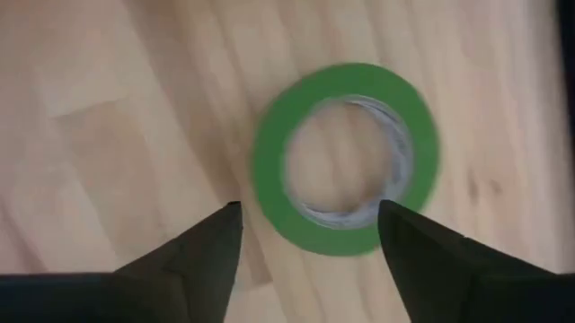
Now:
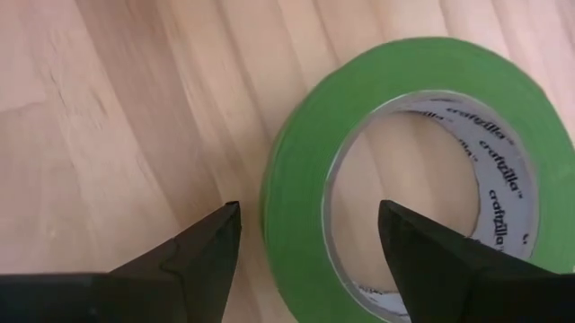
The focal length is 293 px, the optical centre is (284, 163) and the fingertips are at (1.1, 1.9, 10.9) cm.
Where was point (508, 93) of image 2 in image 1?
[400, 98]
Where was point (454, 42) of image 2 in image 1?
[372, 67]
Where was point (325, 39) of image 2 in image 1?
[290, 49]
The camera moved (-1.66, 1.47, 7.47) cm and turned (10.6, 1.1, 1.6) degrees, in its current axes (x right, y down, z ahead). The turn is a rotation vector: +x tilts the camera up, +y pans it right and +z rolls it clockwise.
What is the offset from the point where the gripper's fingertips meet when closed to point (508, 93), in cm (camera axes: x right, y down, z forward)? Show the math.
Same point in image 1: (400, 98)
Lens distortion: small
Corrected for the turn = (400, 98) rotated by (-10.6, -1.1, -1.6) degrees = (390, 150)
Shift in x = 390 - 508 = -118 px
Pixels from centre = 390 - 284 = 106 px
Depth = (focal length * move right - pixels from centre * move ahead) / shift = (293 * (-1.66) - 106 * 7.47) / (-118) = (-486.38 - 791.82) / (-118) = -1278.2 / (-118) = 10.8 cm
Right of the camera = (x - centre x) * depth / focal length = (508 - 284) * 10.8 / 293 = 8.3 cm
Down from the camera = (y - centre y) * depth / focal length = (93 - 163) * 10.8 / 293 = -2.6 cm
From the fingertips = (right, down, depth) - fingertips = (8.3, -2.6, 10.8) - (1.1, 1.9, 10.9) = (7.2, -4.5, -0.1) cm
Between the fingers? no
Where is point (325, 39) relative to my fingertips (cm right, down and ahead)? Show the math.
Same point in image 1: (290, 49)
Lens distortion: small
Corrected for the turn = (290, 49) rotated by (-10.6, -1.1, -1.6) degrees = (282, 108)
Shift in y = 108 - 39 = 69 px
Pixels from centre = 108 - 163 = -55 px
Depth = (focal length * move down - pixels from centre * move ahead) / shift = (293 * 1.47 - (-55) * 7.47) / 69 = (430.71 - (-410.85)) / 69 = 841.56 / 69 = 12.2 cm
Right of the camera = (x - centre x) * depth / focal length = (325 - 284) * 12.2 / 293 = 1.7 cm
Down from the camera = (y - centre y) * depth / focal length = (39 - 163) * 12.2 / 293 = -5.2 cm
From the fingertips = (right, down, depth) - fingertips = (1.7, -5.2, 12.2) - (1.1, 1.9, 10.9) = (0.6, -7.1, 1.3) cm
Between the fingers? no
